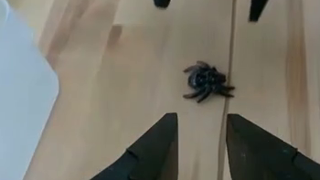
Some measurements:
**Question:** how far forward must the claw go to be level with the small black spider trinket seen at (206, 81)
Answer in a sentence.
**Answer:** Looking down the gripper's axis, the fingertips are behind the small black spider trinket seen at (206, 81) by 7.0 centimeters.

